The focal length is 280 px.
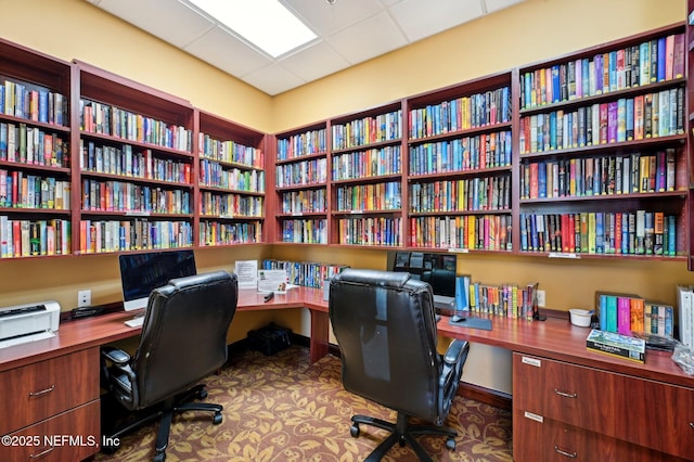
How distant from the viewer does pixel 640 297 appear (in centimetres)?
168

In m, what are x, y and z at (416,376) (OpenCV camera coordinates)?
(0.35, 0.72, 1.38)

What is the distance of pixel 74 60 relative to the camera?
1.84 meters

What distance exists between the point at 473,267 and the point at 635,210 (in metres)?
1.02

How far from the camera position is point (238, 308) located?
2188mm

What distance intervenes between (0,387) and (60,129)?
1473mm

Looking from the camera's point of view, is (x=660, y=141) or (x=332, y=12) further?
(x=332, y=12)

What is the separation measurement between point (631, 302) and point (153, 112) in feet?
12.2

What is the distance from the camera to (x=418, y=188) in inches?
90.2

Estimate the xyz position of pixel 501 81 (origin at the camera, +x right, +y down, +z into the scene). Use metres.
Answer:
(1.11, -1.07, 2.00)

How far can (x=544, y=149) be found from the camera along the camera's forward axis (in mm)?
1812

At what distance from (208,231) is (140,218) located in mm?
537

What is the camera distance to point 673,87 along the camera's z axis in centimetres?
152

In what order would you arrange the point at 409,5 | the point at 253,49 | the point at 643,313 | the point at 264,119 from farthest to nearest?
the point at 264,119
the point at 253,49
the point at 409,5
the point at 643,313

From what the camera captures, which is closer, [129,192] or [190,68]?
[129,192]

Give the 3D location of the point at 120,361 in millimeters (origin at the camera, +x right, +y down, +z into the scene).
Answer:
(-1233, 712, 1521)

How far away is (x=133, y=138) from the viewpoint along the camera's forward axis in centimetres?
214

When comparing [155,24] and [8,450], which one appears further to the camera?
[155,24]

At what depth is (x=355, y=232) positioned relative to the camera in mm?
2658

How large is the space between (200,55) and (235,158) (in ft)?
3.21

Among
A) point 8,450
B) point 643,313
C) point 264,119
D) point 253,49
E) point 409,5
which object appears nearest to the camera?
point 8,450

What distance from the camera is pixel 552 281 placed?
77.9 inches

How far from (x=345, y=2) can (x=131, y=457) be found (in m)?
3.26
